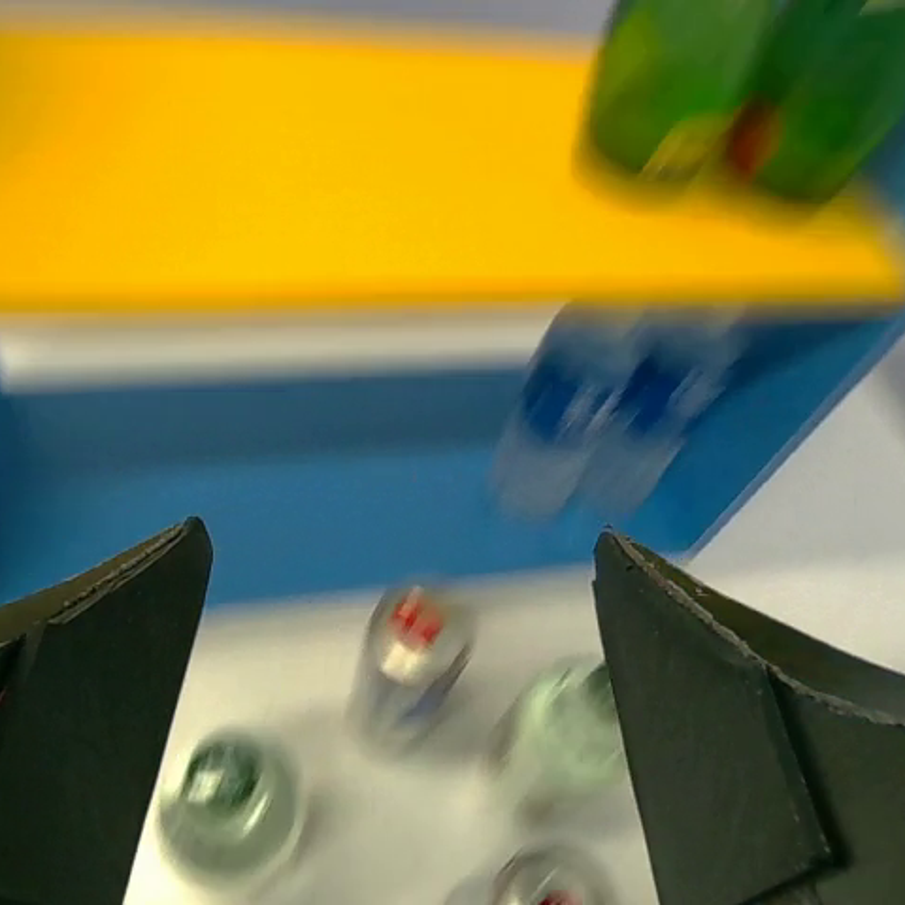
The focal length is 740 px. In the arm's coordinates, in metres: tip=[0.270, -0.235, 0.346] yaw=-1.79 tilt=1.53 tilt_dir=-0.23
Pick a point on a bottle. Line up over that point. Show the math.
Bottle: pixel (677, 57)
Spot straight below the gripper: (306, 837)
Error right in the image ≈ 0.105 m
Error up in the image ≈ 0.237 m
Image right, in the arm's axes = (cos(yaw), sin(yaw)) = (cos(-1.79), sin(-1.79)) = (-0.217, -0.976)
Image up, in the arm's axes = (-sin(yaw), cos(yaw)) = (0.976, -0.217)
Move = error right * image right + error up * image up = 0.105 * (-0.217, -0.976) + 0.237 * (0.976, -0.217) = (0.209, -0.154) m
Target = tip + move = (0.270, -0.235) + (0.209, -0.154) = (0.479, -0.389) m
Length of the move = sqrt(0.209^2 + (-0.154)^2) = 0.260 m
Lined up already (within 0.02 m)? 0.260 >= 0.02, so no
